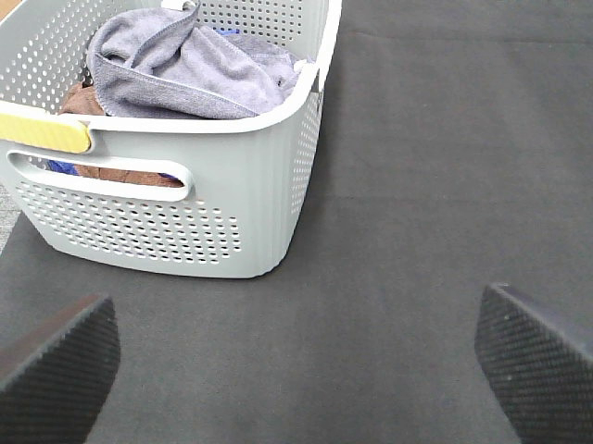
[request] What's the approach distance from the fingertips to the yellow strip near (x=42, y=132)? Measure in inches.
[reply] Approx. 6.1 in.
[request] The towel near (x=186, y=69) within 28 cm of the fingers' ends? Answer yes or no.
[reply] No.
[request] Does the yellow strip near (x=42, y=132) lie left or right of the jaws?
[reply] Left.
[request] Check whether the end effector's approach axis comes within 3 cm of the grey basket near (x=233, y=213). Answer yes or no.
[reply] No.
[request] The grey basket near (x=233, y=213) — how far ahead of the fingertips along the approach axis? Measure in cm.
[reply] Approx. 19.3 cm.
